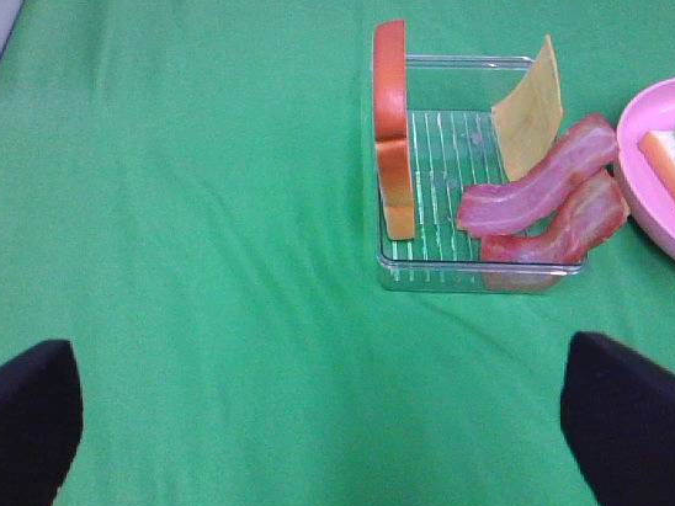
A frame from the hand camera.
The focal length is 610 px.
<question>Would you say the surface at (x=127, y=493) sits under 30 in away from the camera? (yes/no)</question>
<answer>Yes.</answer>
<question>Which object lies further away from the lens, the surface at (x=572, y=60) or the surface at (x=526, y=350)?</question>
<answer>The surface at (x=572, y=60).</answer>
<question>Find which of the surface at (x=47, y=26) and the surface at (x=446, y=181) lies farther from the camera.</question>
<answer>The surface at (x=47, y=26).</answer>
